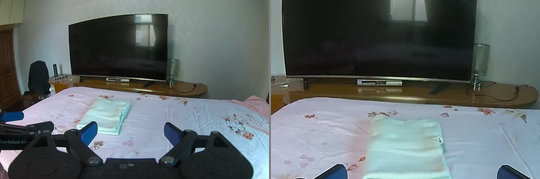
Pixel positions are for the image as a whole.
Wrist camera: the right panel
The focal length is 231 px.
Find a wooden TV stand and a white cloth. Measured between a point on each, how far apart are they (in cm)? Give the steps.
Wooden TV stand: at (509, 96), depth ≈ 129.2 cm
White cloth: at (406, 151), depth ≈ 55.2 cm
Gap across the image ≈ 57.6 cm
Depth gap = 129.2 - 55.2 = 74.0 cm
Distance = √(gap across the image² + depth gap²) = √(57.6² + 74.0²) = 93.8 cm
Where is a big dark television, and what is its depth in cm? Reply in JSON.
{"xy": [380, 23], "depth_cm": 117.8}
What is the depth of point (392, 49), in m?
1.238
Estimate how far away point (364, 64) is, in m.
1.277
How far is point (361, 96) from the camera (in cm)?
121.8
